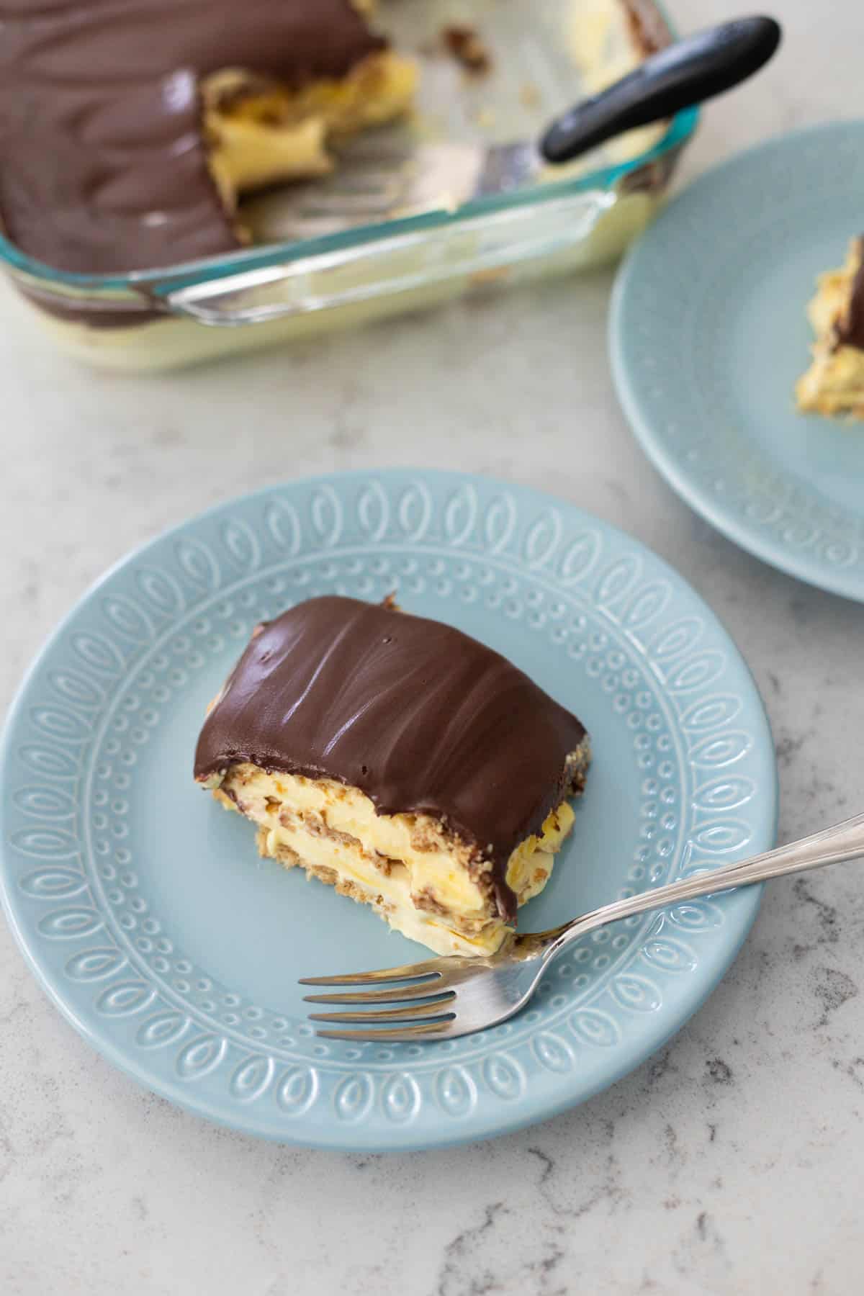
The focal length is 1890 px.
Operator: depth of the metal cake server located at (522, 161)
Robot: 27 inches.
Operator: I want to know how far the glass dish handle located at (394, 263) is from the camera.
Robot: 24 inches.
Operator: Given the point at (2, 417) and the point at (829, 995), return the one farther from the camera.
Robot: The point at (2, 417).
